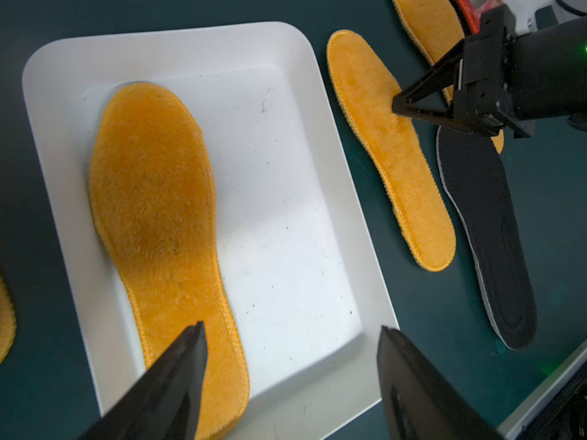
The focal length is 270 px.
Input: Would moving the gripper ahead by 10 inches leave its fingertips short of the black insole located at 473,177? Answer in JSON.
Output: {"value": false}
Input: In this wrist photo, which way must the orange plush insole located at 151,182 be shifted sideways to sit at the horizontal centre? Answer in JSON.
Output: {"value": "right"}
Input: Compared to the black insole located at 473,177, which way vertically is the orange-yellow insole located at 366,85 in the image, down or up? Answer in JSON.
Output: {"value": "up"}
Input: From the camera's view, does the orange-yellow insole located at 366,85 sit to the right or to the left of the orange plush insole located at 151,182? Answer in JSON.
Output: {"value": "right"}
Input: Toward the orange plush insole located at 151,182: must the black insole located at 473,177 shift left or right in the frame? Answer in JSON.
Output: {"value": "left"}
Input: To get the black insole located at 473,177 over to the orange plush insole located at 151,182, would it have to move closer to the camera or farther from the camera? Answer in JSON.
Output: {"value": "closer"}
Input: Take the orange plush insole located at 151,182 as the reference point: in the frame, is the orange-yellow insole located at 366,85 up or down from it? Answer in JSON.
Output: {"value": "up"}
